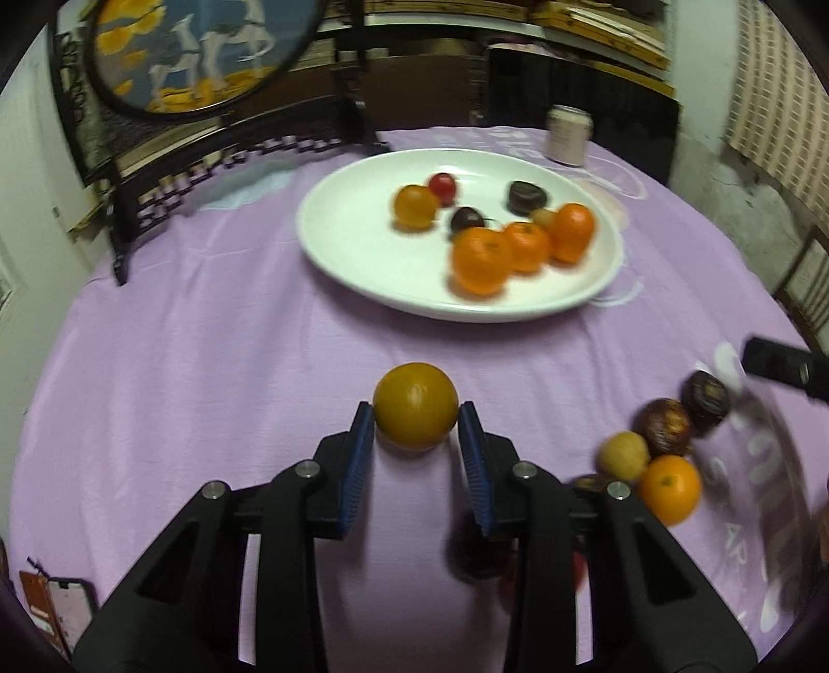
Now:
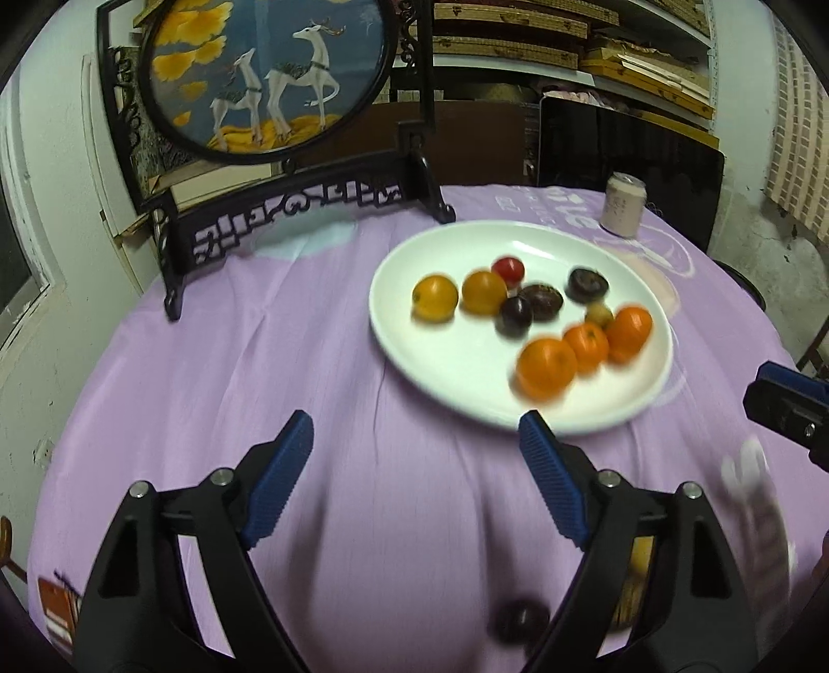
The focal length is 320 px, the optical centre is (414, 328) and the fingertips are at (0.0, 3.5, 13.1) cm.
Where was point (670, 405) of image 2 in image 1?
[628, 305]
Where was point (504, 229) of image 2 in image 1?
[439, 154]
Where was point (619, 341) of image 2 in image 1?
[562, 238]
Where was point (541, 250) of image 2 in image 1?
[478, 171]
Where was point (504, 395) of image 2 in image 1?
[439, 292]
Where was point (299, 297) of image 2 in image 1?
[237, 238]
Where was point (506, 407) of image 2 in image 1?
[440, 298]
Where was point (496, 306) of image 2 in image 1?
[426, 214]
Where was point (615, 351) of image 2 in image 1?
[559, 250]
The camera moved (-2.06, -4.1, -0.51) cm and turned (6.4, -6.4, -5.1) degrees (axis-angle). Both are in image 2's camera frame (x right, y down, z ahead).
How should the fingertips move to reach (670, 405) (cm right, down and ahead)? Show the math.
Same point in image 1: (628, 305)
Lens distortion: too large to triangulate
Depth ≈ 18.6 cm
Right of the camera ≈ 20.2 cm
Down from the camera ≈ 6.0 cm
Offset = (right, down, depth) - fingertips = (20.2, 6.0, 18.6) - (0.0, 3.5, 13.1) = (20.2, 2.5, 5.5) cm
If I closed now, would that point be between the fingertips? no
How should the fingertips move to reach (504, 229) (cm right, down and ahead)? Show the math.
Same point in image 1: (439, 154)
Lens distortion: too large to triangulate
Depth ≈ 33.1 cm
Right of the camera ≈ 10.0 cm
Down from the camera ≈ -11.0 cm
Offset = (right, down, depth) - fingertips = (10.0, -11.0, 33.1) - (0.0, 3.5, 13.1) = (10.0, -14.5, 20.0) cm
If I closed now, would that point be between the fingertips? no
